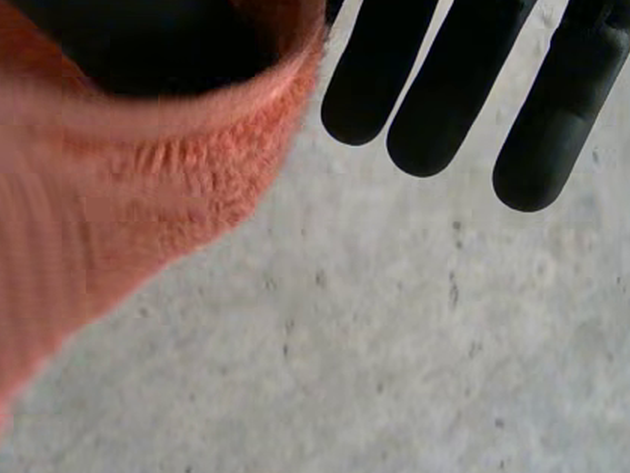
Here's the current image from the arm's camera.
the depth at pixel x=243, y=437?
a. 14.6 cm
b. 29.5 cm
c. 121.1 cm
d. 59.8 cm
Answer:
d
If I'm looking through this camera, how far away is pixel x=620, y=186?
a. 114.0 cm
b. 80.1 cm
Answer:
b
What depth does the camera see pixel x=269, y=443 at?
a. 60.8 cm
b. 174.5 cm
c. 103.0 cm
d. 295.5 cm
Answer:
a
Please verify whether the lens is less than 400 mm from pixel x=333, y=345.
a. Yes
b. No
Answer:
b
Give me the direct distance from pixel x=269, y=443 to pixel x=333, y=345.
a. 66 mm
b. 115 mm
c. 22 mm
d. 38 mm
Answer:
b
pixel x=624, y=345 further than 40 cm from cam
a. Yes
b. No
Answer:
a
